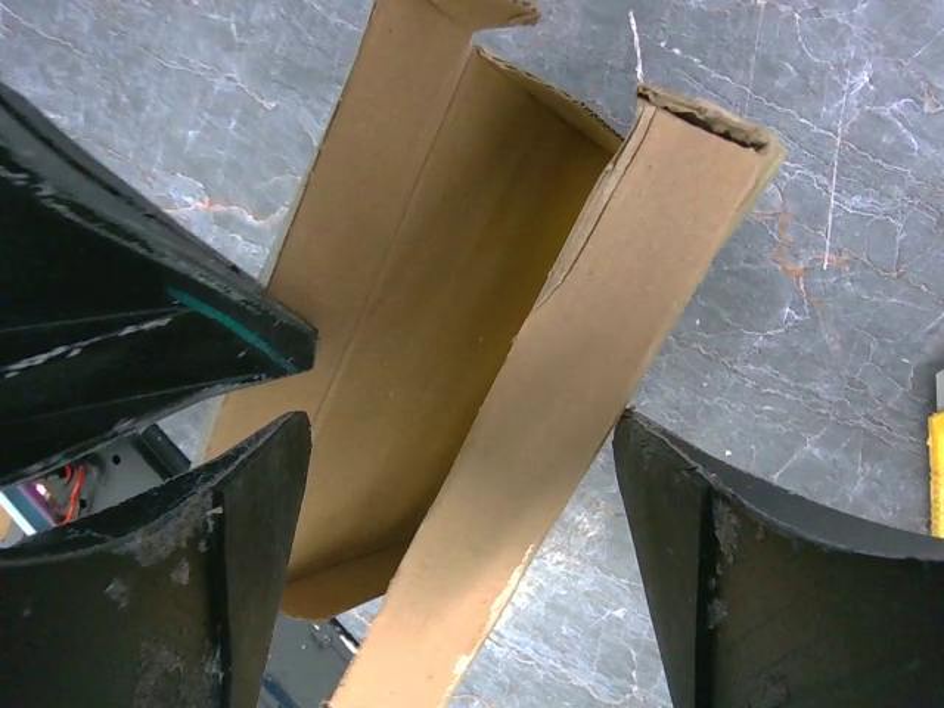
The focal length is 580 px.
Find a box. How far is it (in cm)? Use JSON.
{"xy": [493, 264], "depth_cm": 19.5}
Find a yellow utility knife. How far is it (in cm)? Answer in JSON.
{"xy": [935, 424], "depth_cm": 23.7}
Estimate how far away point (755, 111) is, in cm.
25.1
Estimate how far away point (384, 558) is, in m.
0.231
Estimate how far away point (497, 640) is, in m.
0.304
